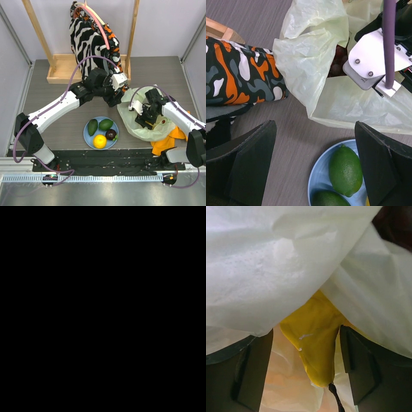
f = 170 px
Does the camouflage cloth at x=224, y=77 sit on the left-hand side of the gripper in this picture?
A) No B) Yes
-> B
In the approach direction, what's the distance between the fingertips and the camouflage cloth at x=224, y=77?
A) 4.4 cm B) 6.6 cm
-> B
